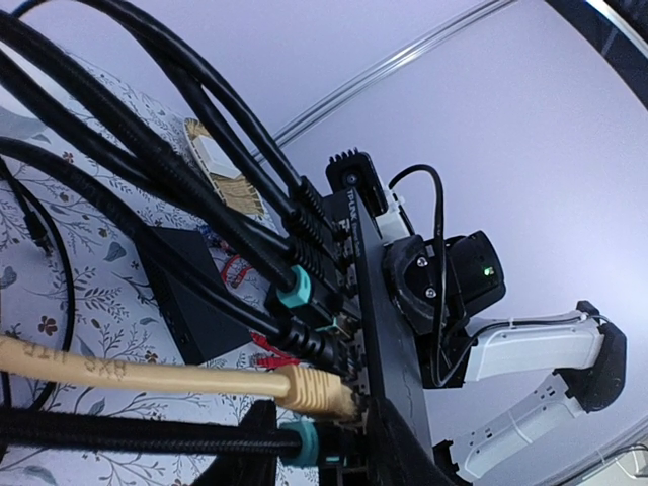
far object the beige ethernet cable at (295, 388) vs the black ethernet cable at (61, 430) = beige ethernet cable
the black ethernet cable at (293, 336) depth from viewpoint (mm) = 87
